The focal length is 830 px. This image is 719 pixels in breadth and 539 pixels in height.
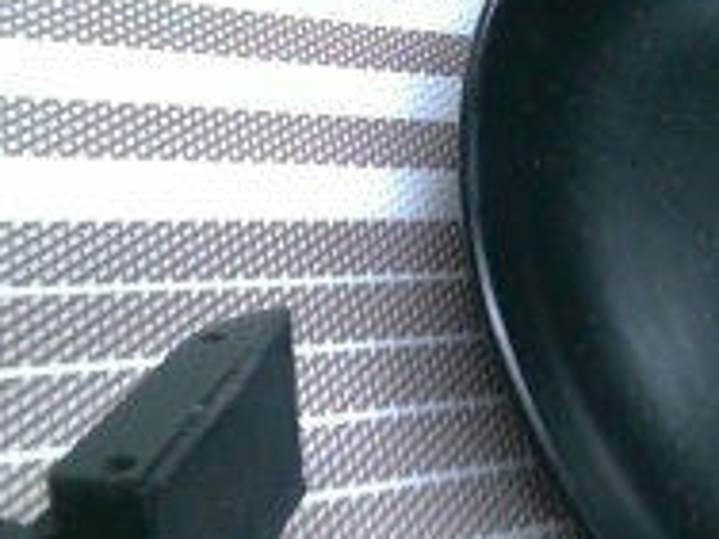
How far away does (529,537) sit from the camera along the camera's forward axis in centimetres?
14.8

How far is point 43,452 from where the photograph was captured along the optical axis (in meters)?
0.132

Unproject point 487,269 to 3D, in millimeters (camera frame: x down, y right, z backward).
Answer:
(0, 21, -134)

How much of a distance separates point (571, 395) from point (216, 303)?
0.212ft

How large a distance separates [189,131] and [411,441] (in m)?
0.068

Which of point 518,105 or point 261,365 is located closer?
point 261,365

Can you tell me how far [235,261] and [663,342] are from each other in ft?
0.286

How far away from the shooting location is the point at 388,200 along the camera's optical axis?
0.543 ft

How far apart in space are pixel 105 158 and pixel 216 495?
8.6cm

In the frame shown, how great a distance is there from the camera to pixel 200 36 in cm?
16.6

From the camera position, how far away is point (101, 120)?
154 millimetres

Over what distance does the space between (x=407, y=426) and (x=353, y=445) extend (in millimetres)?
11

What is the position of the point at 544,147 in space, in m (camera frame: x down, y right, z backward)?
(-0.025, 0.038, -0.168)

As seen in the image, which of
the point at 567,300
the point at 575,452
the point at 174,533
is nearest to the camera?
the point at 174,533

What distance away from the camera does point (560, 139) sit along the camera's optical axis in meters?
0.171

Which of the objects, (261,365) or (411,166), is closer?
(261,365)

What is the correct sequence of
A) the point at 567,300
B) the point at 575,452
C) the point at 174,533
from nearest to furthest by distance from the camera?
the point at 174,533 → the point at 575,452 → the point at 567,300

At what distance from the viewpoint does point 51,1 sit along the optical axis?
16.0 centimetres

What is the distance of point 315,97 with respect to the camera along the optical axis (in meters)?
0.169

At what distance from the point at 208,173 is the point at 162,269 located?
0.066 feet

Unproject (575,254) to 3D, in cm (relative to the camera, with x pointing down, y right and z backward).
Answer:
(-0.3, 4.4, -16.4)

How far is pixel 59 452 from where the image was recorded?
0.434 feet

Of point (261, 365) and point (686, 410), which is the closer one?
point (261, 365)
